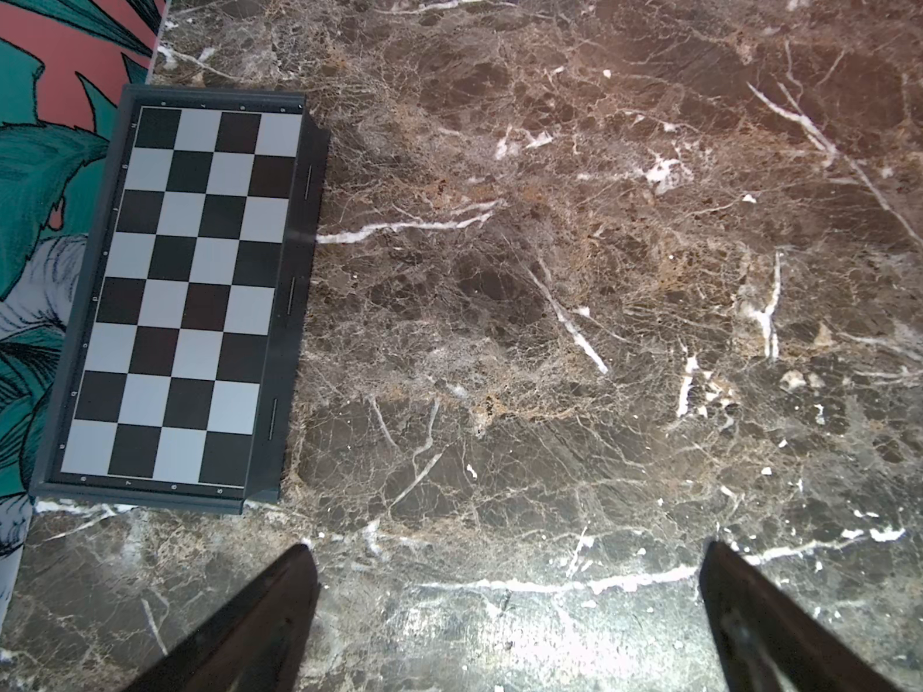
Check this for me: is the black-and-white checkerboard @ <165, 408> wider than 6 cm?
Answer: Yes
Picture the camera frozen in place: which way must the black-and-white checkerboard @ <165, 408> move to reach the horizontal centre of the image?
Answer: Right
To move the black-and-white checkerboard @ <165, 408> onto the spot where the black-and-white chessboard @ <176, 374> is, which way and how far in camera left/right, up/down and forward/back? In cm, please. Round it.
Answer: 0 cm right, 2 cm up, 0 cm forward
